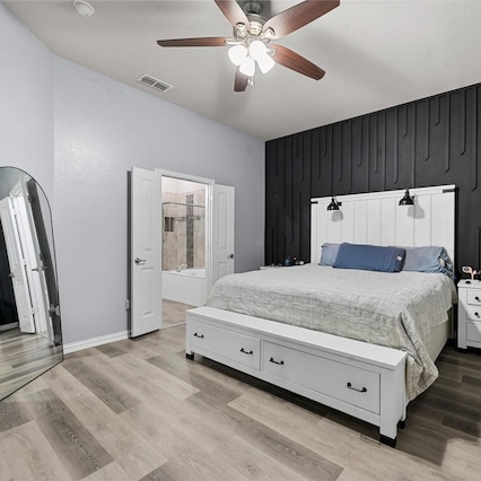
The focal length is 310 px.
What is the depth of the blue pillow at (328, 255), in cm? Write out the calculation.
Edges: (329, 242), (329, 266)
Actual size ≈ 30.8 cm
Apparent size = 266 − 242 = 24 px
Distance from the camera = focal length × actual size / apparent size = 310 × 30.8 / 24 = 397.8 cm
